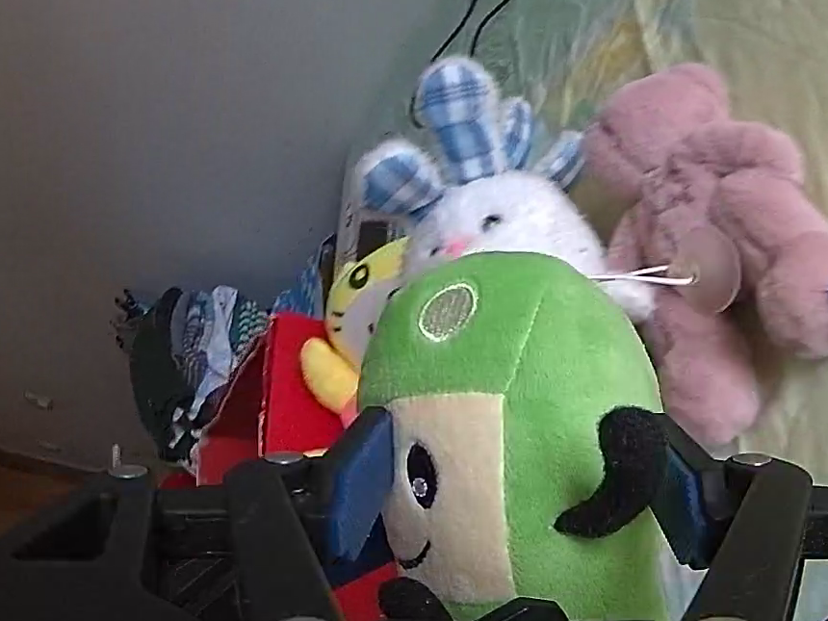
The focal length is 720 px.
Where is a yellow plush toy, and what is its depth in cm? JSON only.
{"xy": [362, 284], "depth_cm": 41.4}
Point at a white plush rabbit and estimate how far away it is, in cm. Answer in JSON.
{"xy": [485, 202], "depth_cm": 26.9}
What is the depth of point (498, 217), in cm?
26.3
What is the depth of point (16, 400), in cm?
173.7
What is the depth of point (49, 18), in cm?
66.7
